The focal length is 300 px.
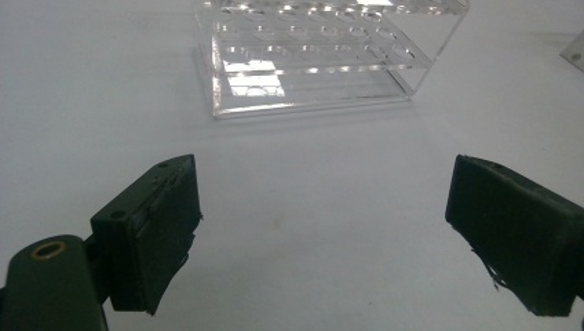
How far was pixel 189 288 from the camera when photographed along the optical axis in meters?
0.120

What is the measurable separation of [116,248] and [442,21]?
401mm

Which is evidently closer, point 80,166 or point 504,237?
point 504,237

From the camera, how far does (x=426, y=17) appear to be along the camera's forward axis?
34.5 centimetres

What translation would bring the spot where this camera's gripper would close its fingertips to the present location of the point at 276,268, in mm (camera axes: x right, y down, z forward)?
(-17, 43, 21)

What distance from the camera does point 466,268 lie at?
0.150m

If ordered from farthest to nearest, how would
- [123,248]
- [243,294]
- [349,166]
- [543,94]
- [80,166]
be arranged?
[543,94]
[349,166]
[80,166]
[243,294]
[123,248]

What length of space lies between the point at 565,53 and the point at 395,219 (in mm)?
352

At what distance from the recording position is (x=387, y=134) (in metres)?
0.203

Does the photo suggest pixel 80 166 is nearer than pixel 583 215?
No

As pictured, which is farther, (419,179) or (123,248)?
(419,179)

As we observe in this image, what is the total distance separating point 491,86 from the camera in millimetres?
273

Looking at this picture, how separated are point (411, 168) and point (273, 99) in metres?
0.099

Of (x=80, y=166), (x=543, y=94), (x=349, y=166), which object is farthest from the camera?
(x=543, y=94)

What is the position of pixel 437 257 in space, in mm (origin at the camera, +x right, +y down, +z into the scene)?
(74, 46, 151)

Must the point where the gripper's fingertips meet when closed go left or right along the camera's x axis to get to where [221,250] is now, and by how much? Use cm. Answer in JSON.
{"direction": "left", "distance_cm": 4.1}

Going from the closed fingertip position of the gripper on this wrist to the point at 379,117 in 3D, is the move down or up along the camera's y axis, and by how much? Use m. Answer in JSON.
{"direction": "up", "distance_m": 0.036}

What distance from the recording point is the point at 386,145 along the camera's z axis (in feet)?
0.644

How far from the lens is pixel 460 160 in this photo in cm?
9.1

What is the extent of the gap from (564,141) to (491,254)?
0.231 m

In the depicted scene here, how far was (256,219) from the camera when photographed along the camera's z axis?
0.145 m

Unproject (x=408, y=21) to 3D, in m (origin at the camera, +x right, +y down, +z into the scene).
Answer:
(0.129, -0.159, 0.329)

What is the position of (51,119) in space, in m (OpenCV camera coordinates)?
(-0.129, -0.025, 0.160)

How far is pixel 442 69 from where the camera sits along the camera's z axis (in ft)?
0.902

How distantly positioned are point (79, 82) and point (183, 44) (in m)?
0.077

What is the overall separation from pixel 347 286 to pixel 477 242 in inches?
2.50

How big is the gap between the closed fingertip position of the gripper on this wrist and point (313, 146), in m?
0.072
